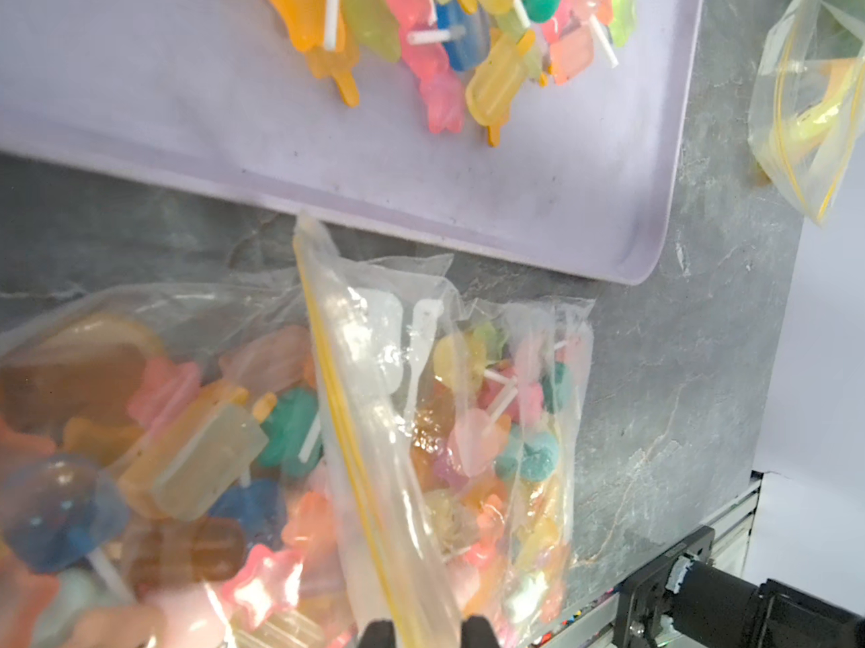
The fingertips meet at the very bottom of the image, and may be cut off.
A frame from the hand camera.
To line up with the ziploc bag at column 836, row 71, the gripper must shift right.
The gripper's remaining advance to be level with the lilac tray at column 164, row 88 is 0.057 meters.
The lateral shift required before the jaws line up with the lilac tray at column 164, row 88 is 0.057 meters left.
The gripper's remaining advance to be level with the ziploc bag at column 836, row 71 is 0.298 meters.
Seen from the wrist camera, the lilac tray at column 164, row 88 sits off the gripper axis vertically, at 0.099 meters up.
